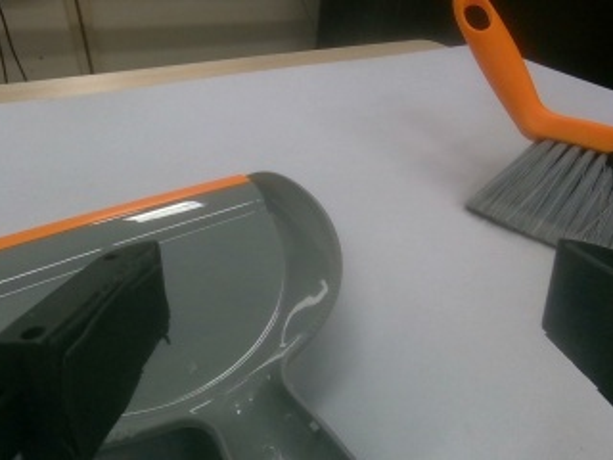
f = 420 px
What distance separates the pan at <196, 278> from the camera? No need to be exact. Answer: Approx. 20cm.
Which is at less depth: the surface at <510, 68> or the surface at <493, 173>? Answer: The surface at <510, 68>.
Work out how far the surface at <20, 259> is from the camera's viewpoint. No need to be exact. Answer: Approx. 19cm.
